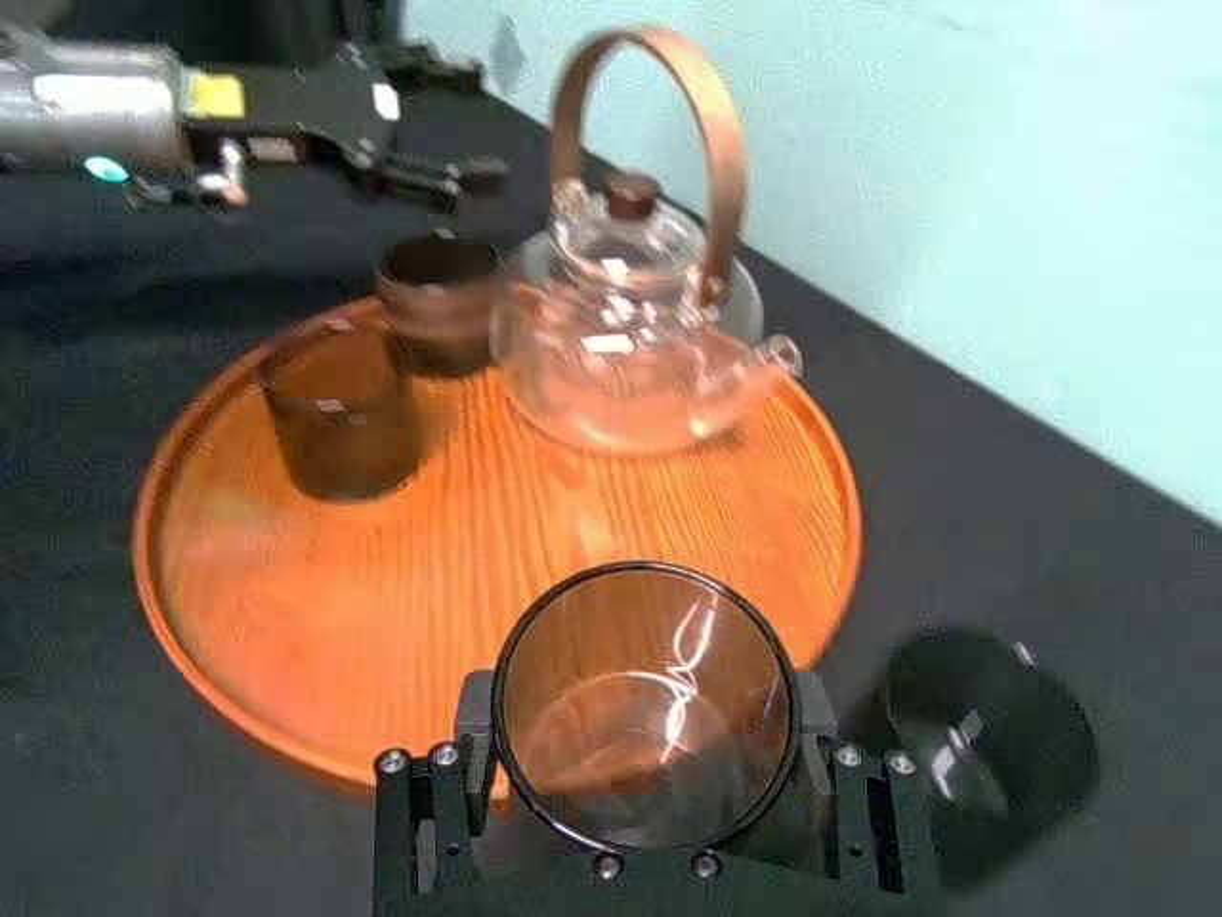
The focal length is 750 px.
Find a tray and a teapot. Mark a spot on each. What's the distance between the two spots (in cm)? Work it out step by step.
Tray: at (329, 625), depth ≈ 30.2 cm
Teapot: at (631, 352), depth ≈ 35.1 cm
Difference across the image ≈ 17.0 cm
Depth difference = 35.1 - 30.2 = 4.9 cm
Total distance = √(difference across the image² + depth difference²) = √(17.0² + 4.9²) = 17.7 cm
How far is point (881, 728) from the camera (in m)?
0.231
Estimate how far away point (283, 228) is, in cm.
57.0
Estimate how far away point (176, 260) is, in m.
0.524
